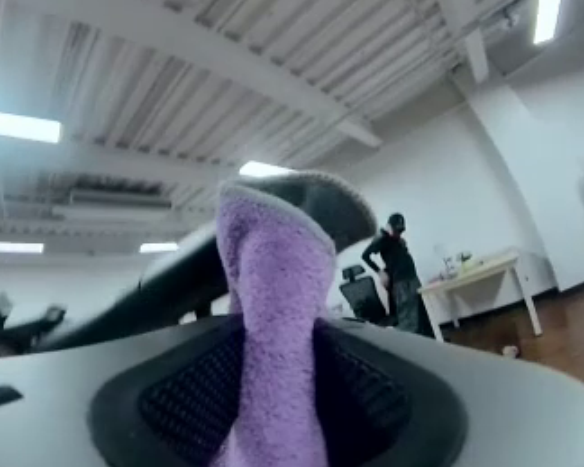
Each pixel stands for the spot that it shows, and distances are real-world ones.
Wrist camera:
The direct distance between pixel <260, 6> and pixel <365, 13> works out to 3 feet.
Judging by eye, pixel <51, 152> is 7 feet from the camera.
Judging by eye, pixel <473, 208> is 10 feet from the camera.
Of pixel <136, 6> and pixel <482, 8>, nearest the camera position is pixel <136, 6>.
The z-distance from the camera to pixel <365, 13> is 6 feet.
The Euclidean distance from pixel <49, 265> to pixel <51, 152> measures 10 feet.
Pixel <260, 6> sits 5 feet from the camera.
